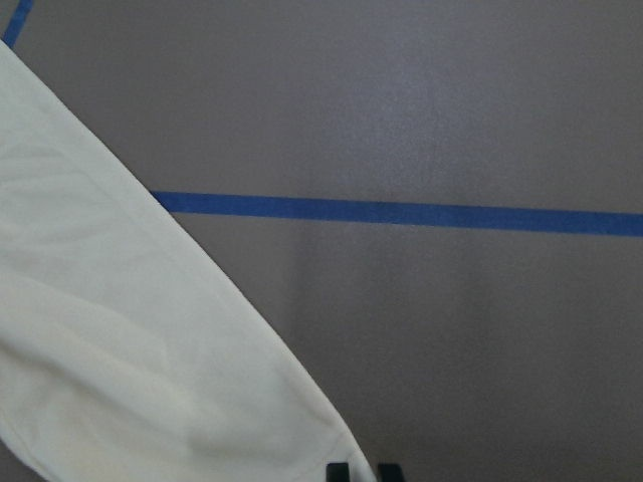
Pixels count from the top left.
please estimate depth for point [112, 104]
Answer in inches. A rough figure will do.
Answer:
The range from the camera to point [112, 104] is 9 inches.
What's the distance from my viewpoint to point [381, 158]? Answer in inches. A rough figure will do.
Answer:
Point [381, 158] appears at a camera distance of 8 inches.
How far does point [134, 259] sit from point [47, 225]? Answer in inches. A rough figure will do.
Answer:
The straight-line distance between point [47, 225] and point [134, 259] is 2 inches.
Report the depth value at point [47, 225]. Answer in inches. A rough figure will do.
Answer:
The camera sees point [47, 225] at a depth of 9 inches.
please estimate depth for point [134, 259]
Answer in inches. A rough figure will do.
Answer:
The range from the camera to point [134, 259] is 8 inches.
Of point [533, 68] and point [26, 449], which is a longer way from the camera?
Answer:
Depth comparison of point [533, 68] and point [26, 449]: the farther is point [533, 68].
So how far away from us is point [436, 233] in this picture? Answer in inches. A rough figure will do.
Answer:
The depth of point [436, 233] is 8 inches.
